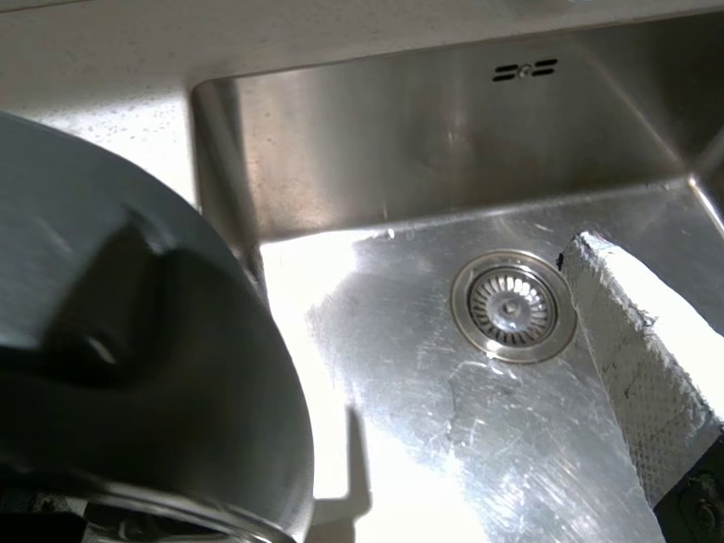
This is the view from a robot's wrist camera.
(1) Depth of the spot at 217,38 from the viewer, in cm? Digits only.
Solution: 38.6
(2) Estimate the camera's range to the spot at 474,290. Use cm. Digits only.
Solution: 55.0
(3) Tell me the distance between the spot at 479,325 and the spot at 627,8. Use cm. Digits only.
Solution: 28.1
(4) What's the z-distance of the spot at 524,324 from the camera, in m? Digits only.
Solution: 0.541
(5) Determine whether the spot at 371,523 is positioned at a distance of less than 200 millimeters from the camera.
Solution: No.
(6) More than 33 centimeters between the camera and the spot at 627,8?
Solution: Yes.
